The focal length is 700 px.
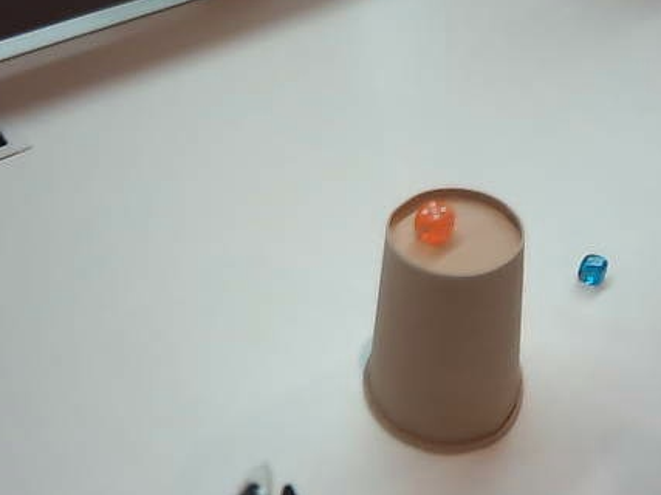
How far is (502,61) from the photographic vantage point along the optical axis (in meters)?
0.564

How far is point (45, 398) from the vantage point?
33.7 cm

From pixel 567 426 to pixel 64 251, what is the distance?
0.956 feet

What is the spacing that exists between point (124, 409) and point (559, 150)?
316mm

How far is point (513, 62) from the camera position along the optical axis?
22.07 inches

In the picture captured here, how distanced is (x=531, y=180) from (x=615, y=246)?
0.072 m

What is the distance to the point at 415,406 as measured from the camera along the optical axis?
0.968 feet

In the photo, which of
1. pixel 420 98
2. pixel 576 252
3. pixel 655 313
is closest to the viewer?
pixel 655 313

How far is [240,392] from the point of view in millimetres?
333

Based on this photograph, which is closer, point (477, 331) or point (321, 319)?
point (477, 331)

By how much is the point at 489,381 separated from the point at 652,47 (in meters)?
0.405

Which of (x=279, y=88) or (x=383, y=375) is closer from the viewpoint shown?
(x=383, y=375)

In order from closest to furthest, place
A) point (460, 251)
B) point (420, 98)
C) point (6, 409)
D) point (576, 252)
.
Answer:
point (460, 251) → point (6, 409) → point (576, 252) → point (420, 98)

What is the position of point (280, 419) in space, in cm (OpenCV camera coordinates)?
(-2.2, 7.8, 32.0)

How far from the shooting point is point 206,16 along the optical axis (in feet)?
2.161

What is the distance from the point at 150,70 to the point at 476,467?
0.427 m

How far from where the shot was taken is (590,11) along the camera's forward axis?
2.049 feet

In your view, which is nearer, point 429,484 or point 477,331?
point 477,331

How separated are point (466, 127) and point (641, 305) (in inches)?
7.38

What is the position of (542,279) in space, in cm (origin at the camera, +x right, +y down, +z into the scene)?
(11.4, 1.7, 37.8)

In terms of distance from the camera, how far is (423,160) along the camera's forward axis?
1.533 ft

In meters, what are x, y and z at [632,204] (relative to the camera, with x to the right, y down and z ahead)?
(0.181, -0.026, 0.421)

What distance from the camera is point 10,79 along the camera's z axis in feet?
1.909
